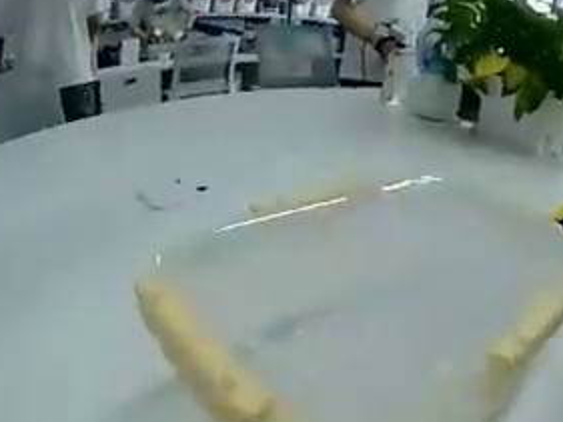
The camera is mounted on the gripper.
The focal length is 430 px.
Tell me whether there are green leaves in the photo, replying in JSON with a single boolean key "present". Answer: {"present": true}
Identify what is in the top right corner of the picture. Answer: It is a plant with green and some yellow leaves.
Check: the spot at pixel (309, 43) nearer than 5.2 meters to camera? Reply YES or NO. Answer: YES
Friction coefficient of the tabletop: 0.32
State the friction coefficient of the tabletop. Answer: It is 0.32.
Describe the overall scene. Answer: A large, pale tabletop with a curved far edge fills most of the view, with yellowish, finger-like pieces and a clear, shiny sheet-like area in the foreground. Beyond the table are chairs, people who are only partly visible, and shelves. The image is somewhat blurry.
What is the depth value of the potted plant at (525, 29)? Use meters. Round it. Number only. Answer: 0.6
